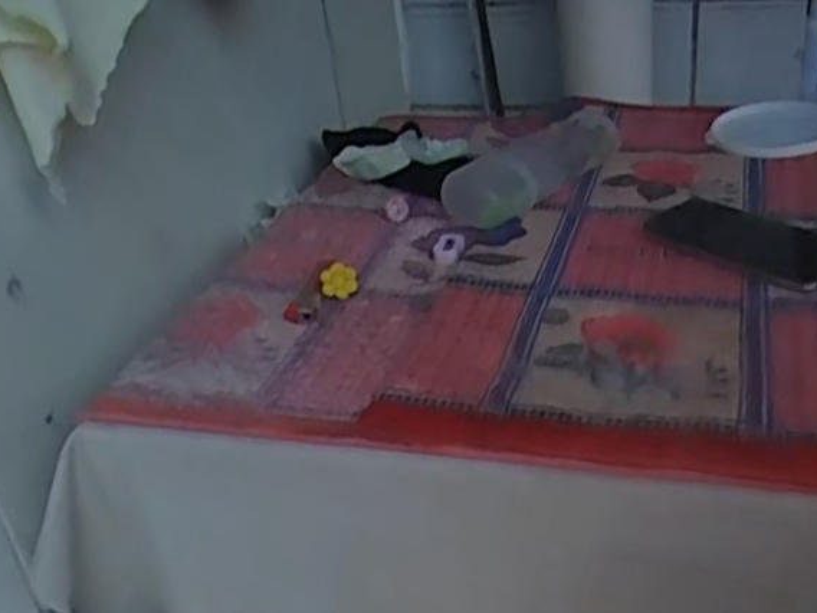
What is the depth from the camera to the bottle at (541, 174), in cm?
81.5
